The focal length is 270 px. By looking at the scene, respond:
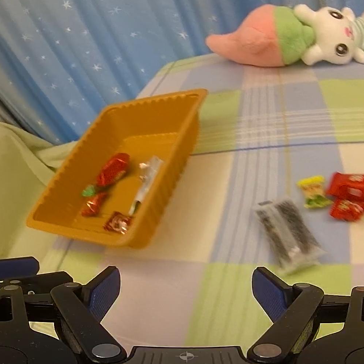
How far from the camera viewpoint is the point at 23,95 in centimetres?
106.6

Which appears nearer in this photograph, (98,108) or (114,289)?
(114,289)

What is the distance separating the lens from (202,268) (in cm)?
27.9

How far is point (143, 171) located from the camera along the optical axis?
1.344 ft

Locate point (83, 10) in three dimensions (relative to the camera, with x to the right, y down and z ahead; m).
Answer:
(-0.319, -0.568, 0.729)

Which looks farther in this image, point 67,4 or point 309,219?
point 67,4

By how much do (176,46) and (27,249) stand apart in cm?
96.3

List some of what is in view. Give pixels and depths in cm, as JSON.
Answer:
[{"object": "loose snacks", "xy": [349, 194], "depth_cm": 24.9}, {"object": "slippery black-speckled packet", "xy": [287, 235], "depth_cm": 24.3}]

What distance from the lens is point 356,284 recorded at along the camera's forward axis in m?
0.201

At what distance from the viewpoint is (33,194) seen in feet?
3.852

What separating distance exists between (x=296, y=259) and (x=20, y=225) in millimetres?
1226

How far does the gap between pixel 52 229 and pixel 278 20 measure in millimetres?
516

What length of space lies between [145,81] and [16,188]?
2.469 feet

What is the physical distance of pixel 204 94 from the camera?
39.3cm

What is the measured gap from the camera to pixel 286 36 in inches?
17.07

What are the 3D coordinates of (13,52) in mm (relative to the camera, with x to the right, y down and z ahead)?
(-687, -548, 881)

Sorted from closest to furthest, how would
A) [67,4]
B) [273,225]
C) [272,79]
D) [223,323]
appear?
[223,323] < [273,225] < [272,79] < [67,4]

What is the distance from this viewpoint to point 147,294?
0.281 meters
